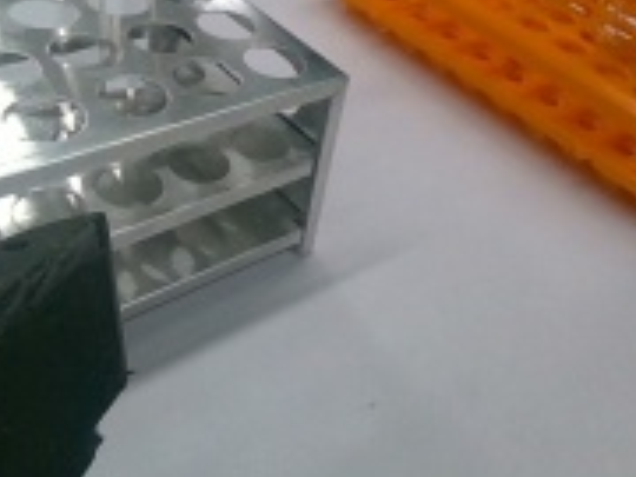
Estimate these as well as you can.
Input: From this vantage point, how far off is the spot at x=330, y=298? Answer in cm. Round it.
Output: 27 centimetres.
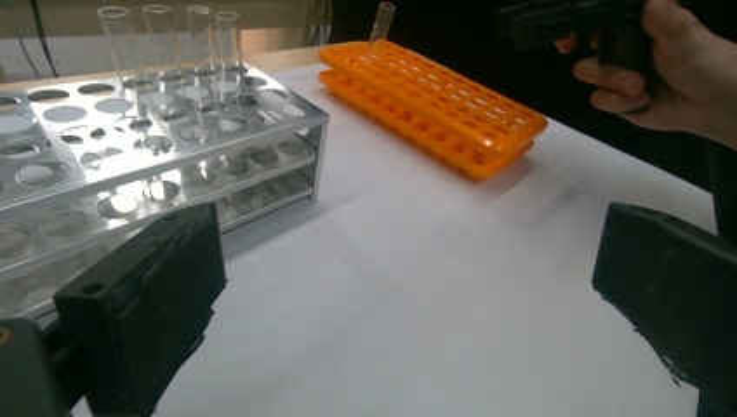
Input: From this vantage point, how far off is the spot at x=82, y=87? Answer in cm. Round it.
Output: 22 centimetres.
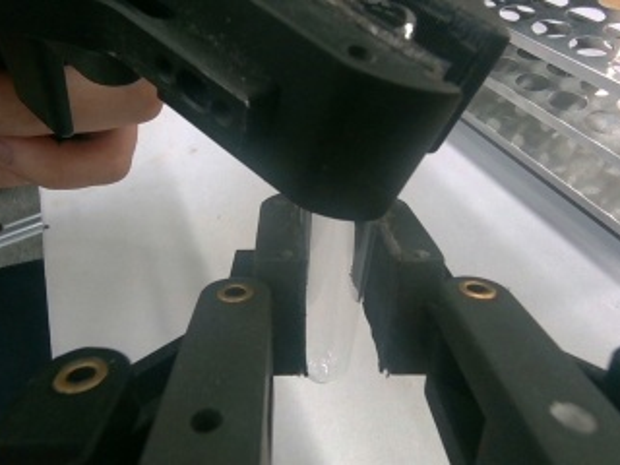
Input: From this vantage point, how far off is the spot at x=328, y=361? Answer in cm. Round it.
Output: 10 centimetres.
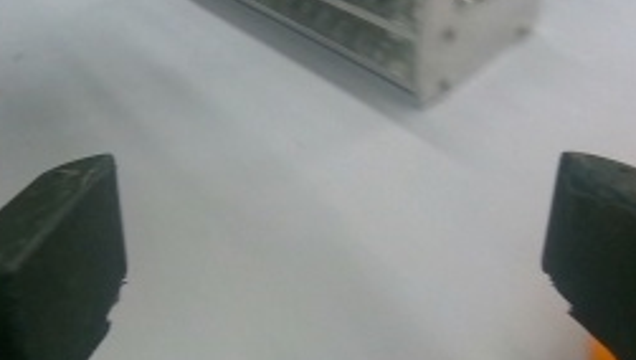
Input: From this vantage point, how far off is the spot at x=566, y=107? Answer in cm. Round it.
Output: 29 centimetres.
